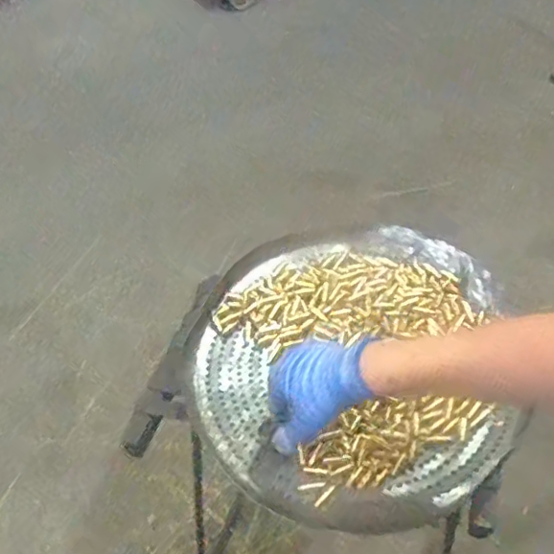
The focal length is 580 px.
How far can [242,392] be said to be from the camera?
66.6cm

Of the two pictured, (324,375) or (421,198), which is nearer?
(324,375)

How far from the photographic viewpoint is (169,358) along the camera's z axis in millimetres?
690

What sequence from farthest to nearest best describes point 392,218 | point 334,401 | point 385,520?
point 392,218
point 385,520
point 334,401

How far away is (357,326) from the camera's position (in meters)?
0.682

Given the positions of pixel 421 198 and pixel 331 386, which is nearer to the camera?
pixel 331 386

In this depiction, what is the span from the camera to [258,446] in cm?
61.8

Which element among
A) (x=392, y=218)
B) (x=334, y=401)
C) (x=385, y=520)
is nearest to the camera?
(x=334, y=401)

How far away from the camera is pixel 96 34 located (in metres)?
0.673

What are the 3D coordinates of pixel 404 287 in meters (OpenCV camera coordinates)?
(0.159, 0.012, 0.720)

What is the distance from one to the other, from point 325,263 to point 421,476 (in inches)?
11.87

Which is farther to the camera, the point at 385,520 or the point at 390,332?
the point at 390,332

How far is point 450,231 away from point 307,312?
0.713 ft

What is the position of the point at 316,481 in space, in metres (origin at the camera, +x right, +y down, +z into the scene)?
(0.040, 0.206, 0.583)

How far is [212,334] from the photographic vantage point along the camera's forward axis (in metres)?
0.709

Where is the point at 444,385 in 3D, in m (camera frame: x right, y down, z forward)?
(0.132, 0.086, 0.460)

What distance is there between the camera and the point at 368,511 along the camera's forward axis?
0.561 meters

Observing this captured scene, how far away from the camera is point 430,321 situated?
0.682 m

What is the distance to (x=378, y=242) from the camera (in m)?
0.783

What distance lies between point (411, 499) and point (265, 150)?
0.450 metres

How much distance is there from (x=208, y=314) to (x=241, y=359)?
0.072 meters

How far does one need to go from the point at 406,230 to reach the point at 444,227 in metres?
0.049

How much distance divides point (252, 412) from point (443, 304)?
26.2 centimetres
